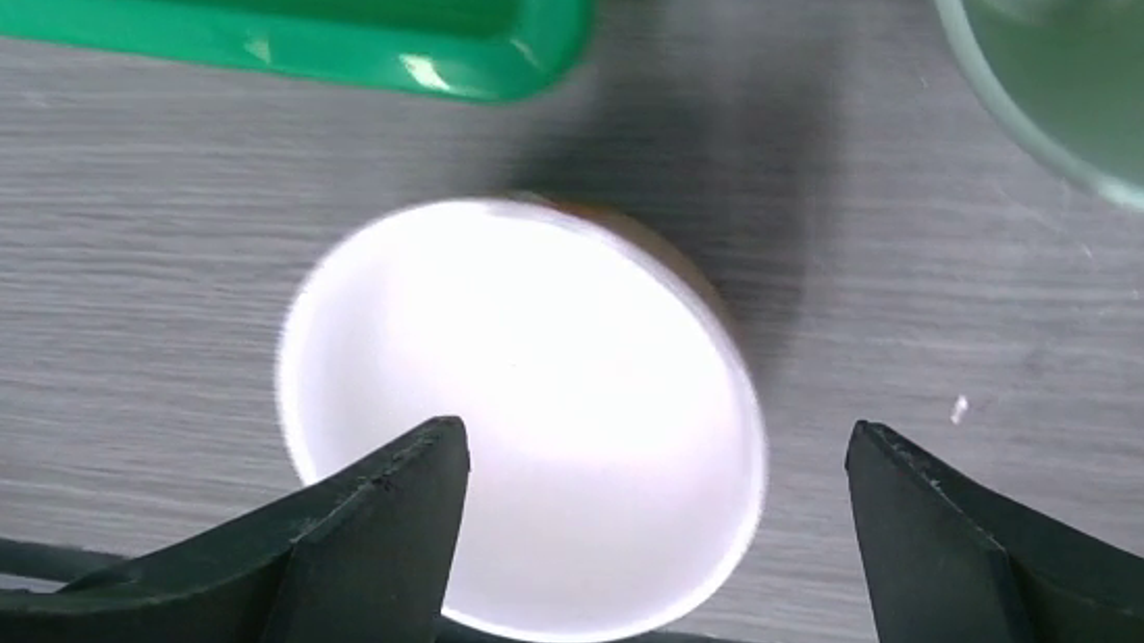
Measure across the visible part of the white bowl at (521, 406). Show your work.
Actual size ≈ 11.2 cm
Opposite edges: (351, 235), (721, 583)
Apparent size = √((721 − 351)² + (583 − 235)²) = 508 px
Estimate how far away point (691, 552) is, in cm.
19.8
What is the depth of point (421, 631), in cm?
12.2
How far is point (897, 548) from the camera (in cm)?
11.8
